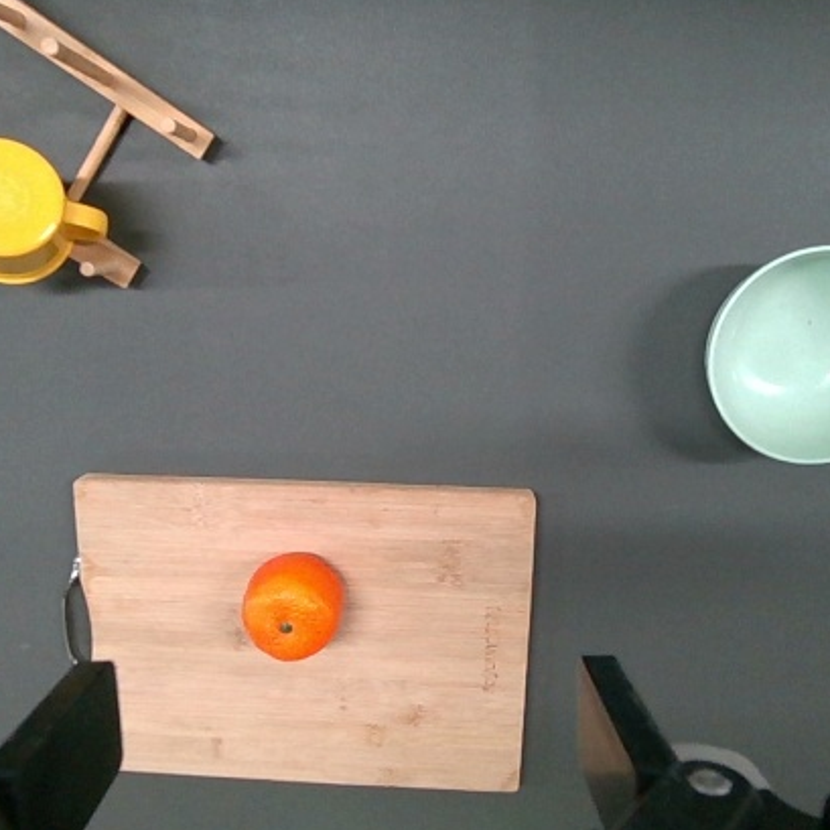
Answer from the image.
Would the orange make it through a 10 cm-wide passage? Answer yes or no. Yes.
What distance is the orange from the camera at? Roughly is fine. 52 cm.
